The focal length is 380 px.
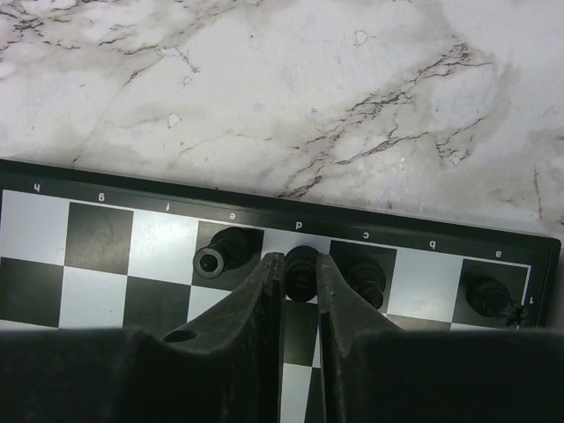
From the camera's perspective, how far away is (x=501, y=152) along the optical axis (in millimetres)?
184

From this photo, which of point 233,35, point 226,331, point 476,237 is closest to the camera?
point 226,331

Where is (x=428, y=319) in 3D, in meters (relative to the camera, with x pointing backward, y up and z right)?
(-0.177, -0.052, 0.070)

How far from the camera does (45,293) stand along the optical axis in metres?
0.20

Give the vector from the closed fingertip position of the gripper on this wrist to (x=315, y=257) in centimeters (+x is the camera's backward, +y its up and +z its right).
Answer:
(-2.3, -0.1, 0.8)

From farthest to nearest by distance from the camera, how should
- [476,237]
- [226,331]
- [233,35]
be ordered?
1. [233,35]
2. [476,237]
3. [226,331]

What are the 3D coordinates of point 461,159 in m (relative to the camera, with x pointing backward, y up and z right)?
(-0.186, 0.027, 0.091)

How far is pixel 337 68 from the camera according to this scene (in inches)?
7.45

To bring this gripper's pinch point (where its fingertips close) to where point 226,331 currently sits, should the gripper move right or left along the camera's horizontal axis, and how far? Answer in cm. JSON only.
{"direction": "left", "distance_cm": 1.9}

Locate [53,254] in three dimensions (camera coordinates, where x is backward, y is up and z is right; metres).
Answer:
(-0.194, -0.021, -0.110)

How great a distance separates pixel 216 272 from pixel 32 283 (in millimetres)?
110

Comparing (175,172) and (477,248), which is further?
(175,172)

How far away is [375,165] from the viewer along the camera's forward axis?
19.1 centimetres

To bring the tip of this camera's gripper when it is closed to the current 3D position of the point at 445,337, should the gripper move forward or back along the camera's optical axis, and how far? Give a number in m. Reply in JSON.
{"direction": "back", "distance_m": 0.116}

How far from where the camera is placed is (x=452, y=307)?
6.91 inches

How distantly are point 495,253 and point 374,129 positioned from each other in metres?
0.08

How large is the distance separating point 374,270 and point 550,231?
0.10 m

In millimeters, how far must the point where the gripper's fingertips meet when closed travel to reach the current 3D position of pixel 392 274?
54

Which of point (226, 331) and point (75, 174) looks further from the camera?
point (75, 174)

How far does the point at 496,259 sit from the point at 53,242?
21.3cm

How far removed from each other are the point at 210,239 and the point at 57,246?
0.246 ft

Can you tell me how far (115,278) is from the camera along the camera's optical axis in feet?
0.63

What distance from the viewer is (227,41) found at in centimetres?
19.4

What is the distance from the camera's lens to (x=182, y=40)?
0.20 meters

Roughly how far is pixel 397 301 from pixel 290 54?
0.434ft

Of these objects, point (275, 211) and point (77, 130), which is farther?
point (77, 130)

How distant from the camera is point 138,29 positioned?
19.8 cm
